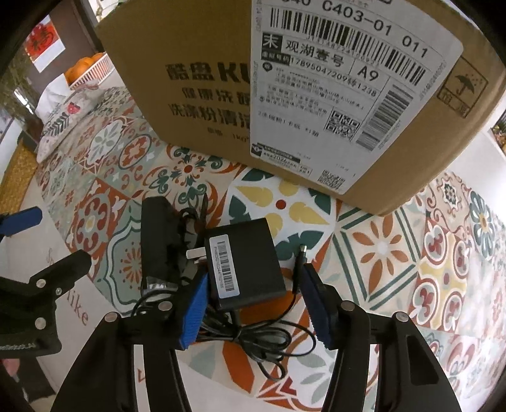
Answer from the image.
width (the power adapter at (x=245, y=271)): 4 cm
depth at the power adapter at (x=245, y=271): 11 cm
